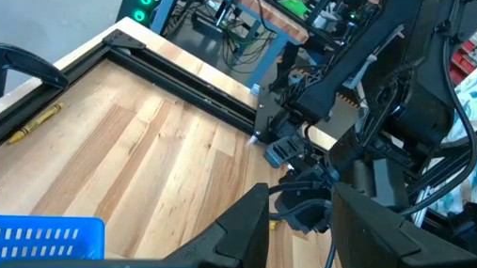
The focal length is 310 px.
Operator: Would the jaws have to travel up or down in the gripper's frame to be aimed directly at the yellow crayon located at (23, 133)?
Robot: down
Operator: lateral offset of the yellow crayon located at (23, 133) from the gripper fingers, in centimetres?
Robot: left: 31
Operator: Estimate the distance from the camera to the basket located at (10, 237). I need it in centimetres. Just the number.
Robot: 26
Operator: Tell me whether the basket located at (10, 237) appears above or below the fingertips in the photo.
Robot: below
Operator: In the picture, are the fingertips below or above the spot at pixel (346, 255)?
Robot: above
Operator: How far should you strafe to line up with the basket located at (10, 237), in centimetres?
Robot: left: 24
